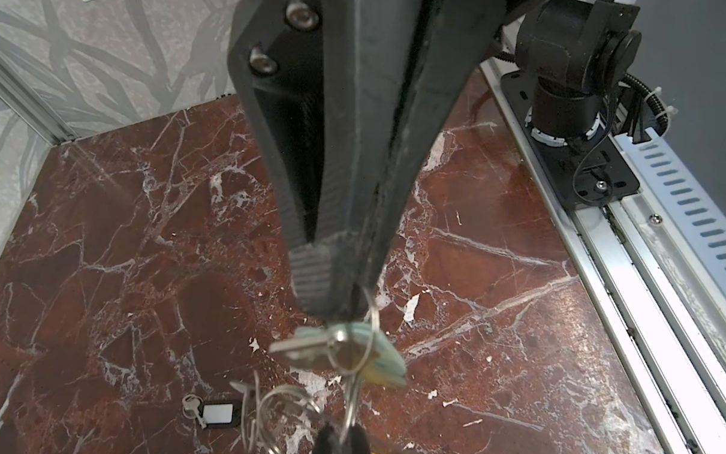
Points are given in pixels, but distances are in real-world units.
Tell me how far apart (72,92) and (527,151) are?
0.741m

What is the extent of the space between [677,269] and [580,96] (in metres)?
0.165

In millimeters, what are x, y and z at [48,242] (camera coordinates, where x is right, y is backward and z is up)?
(-442, -543, -20)

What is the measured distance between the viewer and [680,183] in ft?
1.301

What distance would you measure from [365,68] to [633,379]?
34.8 cm

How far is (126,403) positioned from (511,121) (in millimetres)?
501

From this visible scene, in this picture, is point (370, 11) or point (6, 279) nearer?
point (370, 11)

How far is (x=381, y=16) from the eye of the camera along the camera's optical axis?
0.254 feet

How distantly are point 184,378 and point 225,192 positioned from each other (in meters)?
0.225

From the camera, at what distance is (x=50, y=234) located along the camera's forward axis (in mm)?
551

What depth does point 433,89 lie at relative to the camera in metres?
0.087

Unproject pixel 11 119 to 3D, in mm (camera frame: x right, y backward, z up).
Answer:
(-598, -651, 172)

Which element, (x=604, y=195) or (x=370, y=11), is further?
(x=604, y=195)

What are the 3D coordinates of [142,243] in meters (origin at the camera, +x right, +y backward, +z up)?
(-0.285, -0.506, -0.019)

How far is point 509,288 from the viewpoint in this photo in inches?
14.83

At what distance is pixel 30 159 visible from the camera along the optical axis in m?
0.661

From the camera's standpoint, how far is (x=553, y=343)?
34.4 centimetres

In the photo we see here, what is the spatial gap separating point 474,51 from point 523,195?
0.362 m

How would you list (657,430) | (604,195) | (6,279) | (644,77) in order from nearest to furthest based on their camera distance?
(657,430) → (604,195) → (644,77) → (6,279)

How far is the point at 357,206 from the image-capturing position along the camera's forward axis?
8.2 cm

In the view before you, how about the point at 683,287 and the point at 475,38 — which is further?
the point at 683,287

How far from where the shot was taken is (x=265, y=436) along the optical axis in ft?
1.123

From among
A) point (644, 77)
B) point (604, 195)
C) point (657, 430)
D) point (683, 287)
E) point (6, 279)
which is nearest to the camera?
point (657, 430)
